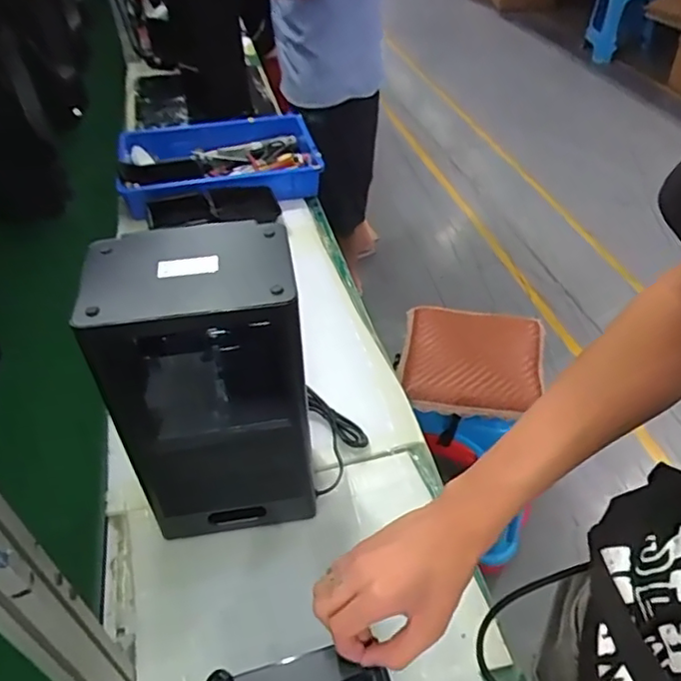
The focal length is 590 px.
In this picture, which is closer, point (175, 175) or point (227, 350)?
point (227, 350)

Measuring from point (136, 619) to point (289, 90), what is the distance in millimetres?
1529

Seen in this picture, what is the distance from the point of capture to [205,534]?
73.4 cm

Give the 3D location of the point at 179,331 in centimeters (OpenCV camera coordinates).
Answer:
(-13.9, -0.8, 51.0)

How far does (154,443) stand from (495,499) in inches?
13.83

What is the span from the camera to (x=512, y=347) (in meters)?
1.301

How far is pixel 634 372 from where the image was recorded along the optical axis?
1.337 feet

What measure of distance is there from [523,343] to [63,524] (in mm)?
1028

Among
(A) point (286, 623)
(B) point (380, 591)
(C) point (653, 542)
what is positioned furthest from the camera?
(A) point (286, 623)

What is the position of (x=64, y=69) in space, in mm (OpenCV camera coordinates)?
(-764, -750, 1638)

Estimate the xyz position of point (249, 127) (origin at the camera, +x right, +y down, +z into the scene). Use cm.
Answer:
(-22.7, -52.9, 146.8)

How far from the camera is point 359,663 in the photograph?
0.438m

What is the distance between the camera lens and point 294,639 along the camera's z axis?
0.653 meters

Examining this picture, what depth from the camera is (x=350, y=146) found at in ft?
5.336

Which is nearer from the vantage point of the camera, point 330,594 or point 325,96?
point 330,594

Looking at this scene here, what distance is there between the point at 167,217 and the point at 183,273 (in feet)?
2.299

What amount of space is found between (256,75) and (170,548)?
1.773 m

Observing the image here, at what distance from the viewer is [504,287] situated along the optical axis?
2369mm

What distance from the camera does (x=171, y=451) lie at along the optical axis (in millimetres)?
614

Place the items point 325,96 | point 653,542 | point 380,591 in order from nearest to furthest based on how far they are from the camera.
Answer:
point 653,542 → point 380,591 → point 325,96

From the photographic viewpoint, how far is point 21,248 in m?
1.193

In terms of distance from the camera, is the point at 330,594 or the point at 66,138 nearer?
the point at 330,594

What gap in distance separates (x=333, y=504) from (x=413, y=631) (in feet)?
1.148
